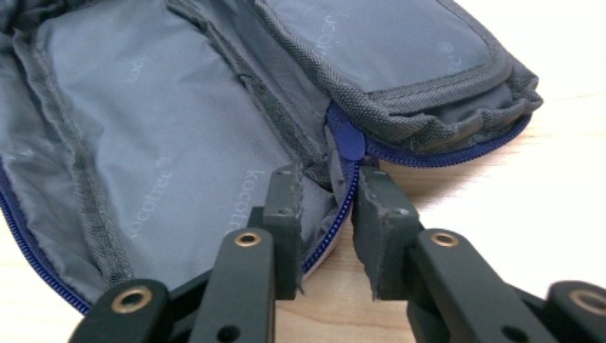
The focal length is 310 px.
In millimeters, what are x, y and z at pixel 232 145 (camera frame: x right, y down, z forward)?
(-31, -12, 137)

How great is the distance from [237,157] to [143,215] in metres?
0.045

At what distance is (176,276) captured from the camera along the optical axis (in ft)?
0.347

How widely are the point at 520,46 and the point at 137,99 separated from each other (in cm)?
19.7

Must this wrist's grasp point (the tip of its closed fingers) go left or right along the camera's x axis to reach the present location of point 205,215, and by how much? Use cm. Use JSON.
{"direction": "left", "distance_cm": 4.6}

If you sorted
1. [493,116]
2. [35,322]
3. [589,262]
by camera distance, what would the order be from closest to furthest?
[493,116] → [589,262] → [35,322]

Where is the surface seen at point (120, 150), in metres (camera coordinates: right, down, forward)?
(-0.088, -0.010, 0.150)

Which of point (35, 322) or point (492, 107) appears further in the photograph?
point (35, 322)

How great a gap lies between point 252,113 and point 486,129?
0.309 feet

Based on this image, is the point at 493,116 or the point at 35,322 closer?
the point at 493,116

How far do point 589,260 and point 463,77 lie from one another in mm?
84

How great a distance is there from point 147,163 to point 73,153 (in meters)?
0.043

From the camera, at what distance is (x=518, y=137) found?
13.4 centimetres

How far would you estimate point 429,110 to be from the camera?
8.9 centimetres

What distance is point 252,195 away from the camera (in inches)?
4.69

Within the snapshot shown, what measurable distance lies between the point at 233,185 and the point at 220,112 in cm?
4.4

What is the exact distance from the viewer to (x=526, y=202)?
123 mm

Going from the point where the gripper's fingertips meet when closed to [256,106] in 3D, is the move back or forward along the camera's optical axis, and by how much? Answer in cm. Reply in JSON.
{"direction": "forward", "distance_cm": 3.1}

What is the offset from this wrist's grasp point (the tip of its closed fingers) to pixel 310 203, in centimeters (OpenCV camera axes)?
(-0.6, 0.5, 0.0)

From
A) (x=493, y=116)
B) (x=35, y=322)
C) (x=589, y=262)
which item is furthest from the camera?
(x=35, y=322)

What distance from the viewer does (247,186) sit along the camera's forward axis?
12.2 cm

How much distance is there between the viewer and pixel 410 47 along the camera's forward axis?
98mm

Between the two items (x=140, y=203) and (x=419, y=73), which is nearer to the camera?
(x=419, y=73)

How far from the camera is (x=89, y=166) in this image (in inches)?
5.86

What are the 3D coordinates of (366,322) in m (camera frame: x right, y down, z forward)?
(0.024, 0.057, 0.116)

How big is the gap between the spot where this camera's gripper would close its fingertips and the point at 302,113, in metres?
0.031

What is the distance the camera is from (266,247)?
0.215ft
